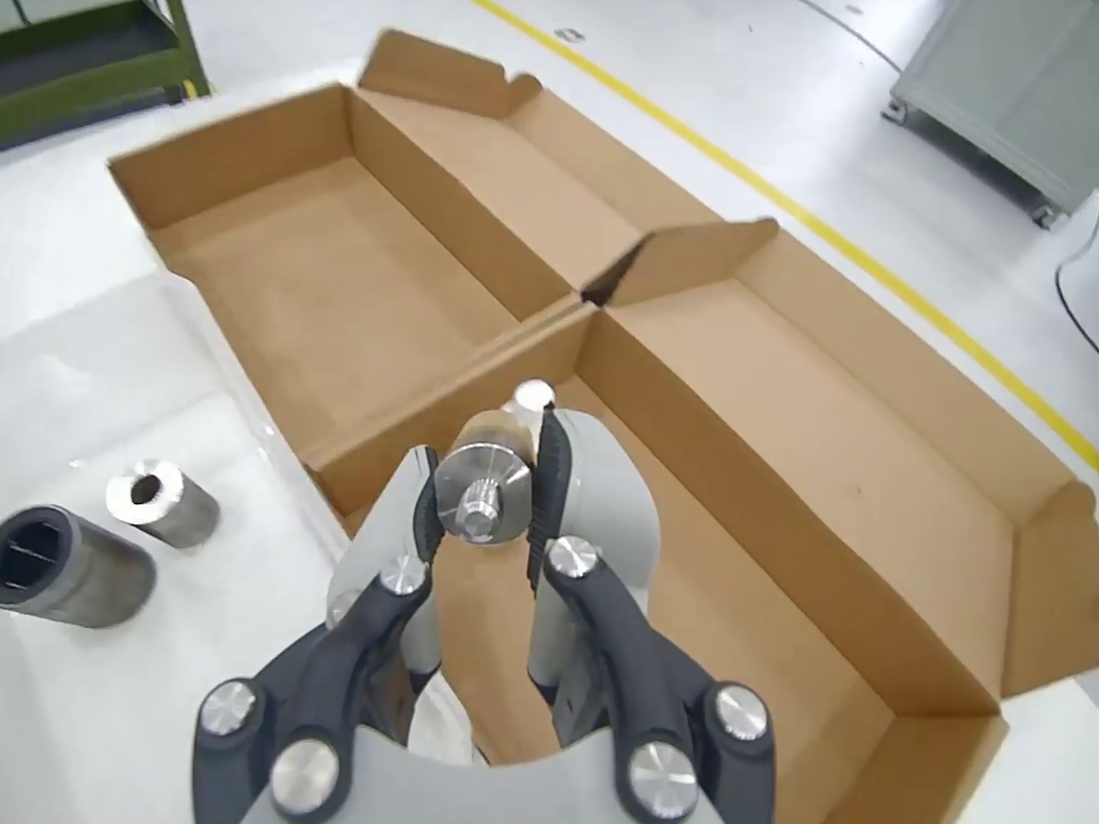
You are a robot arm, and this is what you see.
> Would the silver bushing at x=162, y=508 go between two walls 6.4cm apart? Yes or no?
Yes.
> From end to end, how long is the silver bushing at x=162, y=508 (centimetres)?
5.9
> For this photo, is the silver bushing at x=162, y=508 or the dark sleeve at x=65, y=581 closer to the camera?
dark sleeve
